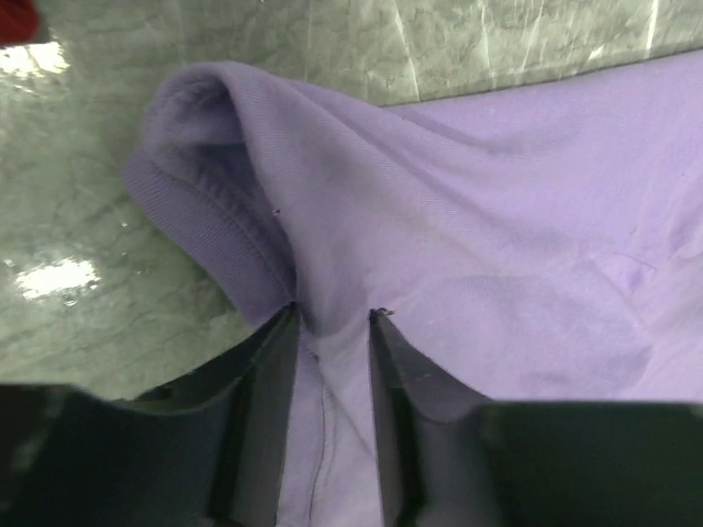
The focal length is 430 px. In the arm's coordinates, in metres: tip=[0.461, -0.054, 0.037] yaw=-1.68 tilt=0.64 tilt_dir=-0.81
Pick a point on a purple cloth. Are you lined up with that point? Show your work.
Purple cloth: at (523, 222)
Going straight down, the gripper lands at: (317, 298)
Offset right in the image ≈ 0.102 m
Offset up in the image ≈ 0.016 m
Image right, in the arm's axes = (cos(yaw), sin(yaw)) = (cos(-1.68), sin(-1.68)) = (-0.109, -0.994)
Image up, in the arm's axes = (-sin(yaw), cos(yaw)) = (0.994, -0.109)
Move = offset right * image right + offset up * image up = 0.102 * (-0.109, -0.994) + 0.016 * (0.994, -0.109) = (0.005, -0.103) m
Target = tip + move = (0.461, -0.054) + (0.005, -0.103) = (0.466, -0.157) m
Length of the move = sqrt(0.005^2 + (-0.103)^2) = 0.103 m
Lined up (within 0.02 m)? 0.103 >= 0.02, so no
